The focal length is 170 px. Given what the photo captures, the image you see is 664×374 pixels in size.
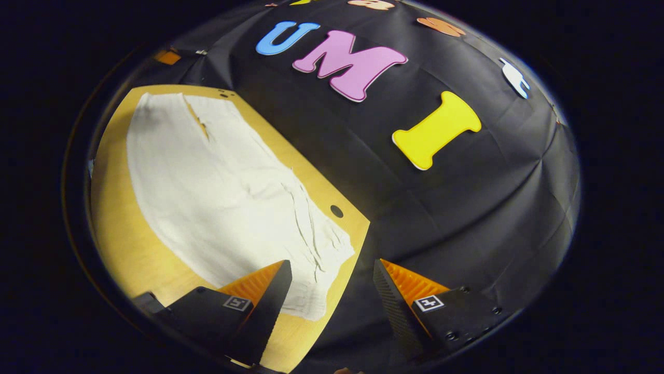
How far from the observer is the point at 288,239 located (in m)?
0.296

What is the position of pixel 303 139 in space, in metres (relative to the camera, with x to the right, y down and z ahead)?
(-0.118, -0.229, 0.619)

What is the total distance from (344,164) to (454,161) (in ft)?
1.296

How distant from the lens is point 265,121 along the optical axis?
648 mm

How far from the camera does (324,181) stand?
64.3 centimetres

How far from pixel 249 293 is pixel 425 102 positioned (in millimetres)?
578

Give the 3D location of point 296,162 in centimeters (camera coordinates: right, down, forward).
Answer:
(-13.3, -11.6, 58.3)

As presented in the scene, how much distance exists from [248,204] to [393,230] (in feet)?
1.860

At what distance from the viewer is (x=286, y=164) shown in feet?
1.721

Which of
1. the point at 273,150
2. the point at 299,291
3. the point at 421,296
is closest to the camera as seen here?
the point at 421,296

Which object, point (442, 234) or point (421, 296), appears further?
point (442, 234)

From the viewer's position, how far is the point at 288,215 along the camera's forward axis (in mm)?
345

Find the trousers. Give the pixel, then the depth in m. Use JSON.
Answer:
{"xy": [218, 187], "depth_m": 0.261}

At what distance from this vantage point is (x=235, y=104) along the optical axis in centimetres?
58.2

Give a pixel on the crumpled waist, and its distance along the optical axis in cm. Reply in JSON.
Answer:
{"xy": [322, 249], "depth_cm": 33.0}

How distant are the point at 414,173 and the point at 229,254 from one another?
1.824ft

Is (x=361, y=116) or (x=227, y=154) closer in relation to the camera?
(x=227, y=154)

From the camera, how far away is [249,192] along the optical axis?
1.018 ft

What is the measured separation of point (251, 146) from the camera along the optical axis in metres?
0.441
